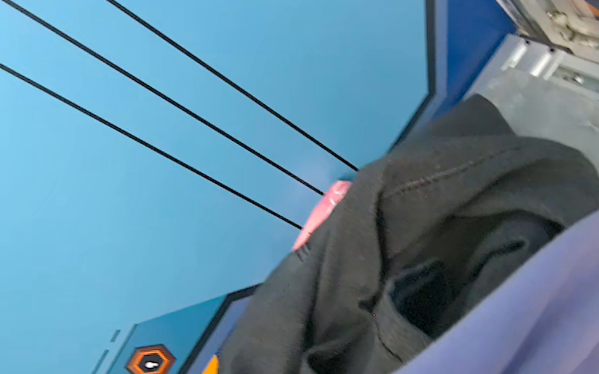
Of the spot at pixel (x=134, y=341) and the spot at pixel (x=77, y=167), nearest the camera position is the spot at pixel (x=77, y=167).
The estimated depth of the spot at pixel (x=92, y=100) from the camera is 37.8 cm.
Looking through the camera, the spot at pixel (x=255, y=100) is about 41.9 cm away.
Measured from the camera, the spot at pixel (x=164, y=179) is 41.7 cm away.
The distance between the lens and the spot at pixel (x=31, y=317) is 42.3 cm.
